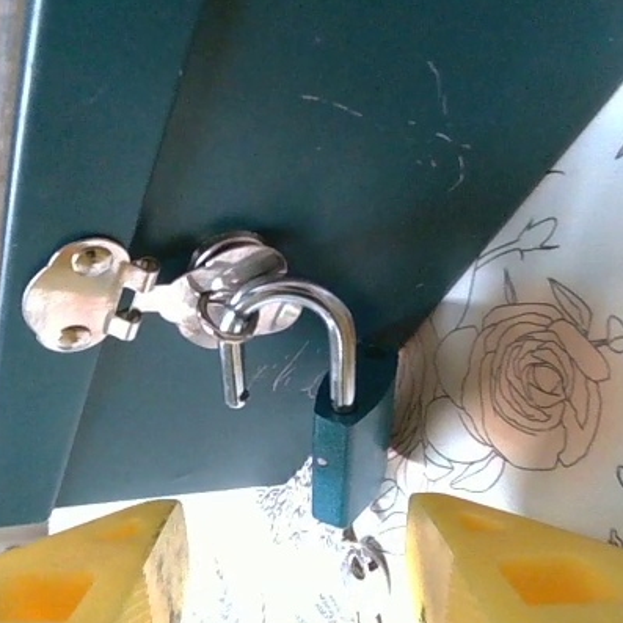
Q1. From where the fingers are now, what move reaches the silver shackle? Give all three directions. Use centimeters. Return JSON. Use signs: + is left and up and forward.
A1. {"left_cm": 0.3, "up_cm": 3.5, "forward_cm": 1.0}

